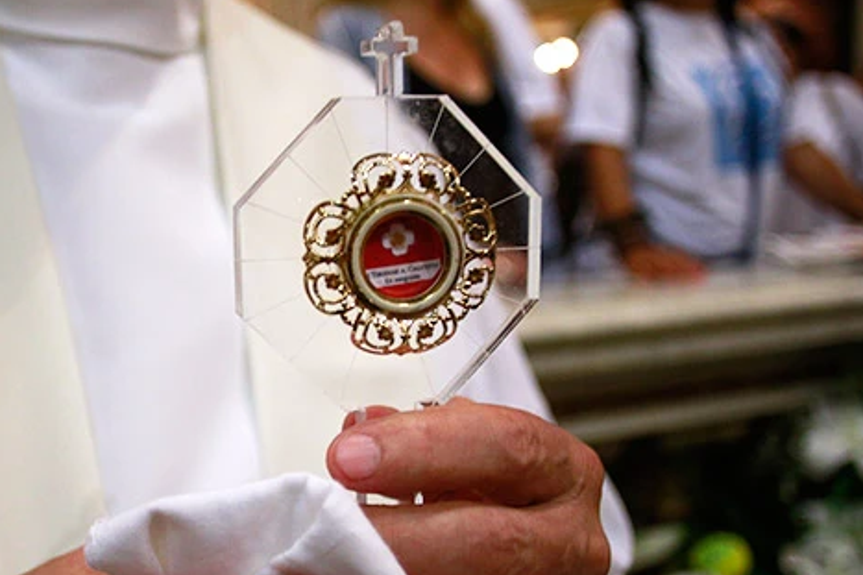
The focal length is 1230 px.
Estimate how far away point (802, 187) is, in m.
2.165
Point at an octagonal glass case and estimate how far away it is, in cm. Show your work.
Position in the image: (387, 244)
Edges: (361, 407), (413, 45)
Span in pixels = √((413 − 361)² + (407 − 45)²) = 366 px
Actual span ≈ 15.6 cm
Depth = focal length × actual span / span in pixels = 1230 × 15.6 / 366 = 52.4 cm
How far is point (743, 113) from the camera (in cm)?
152.8
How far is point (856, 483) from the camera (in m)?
1.072
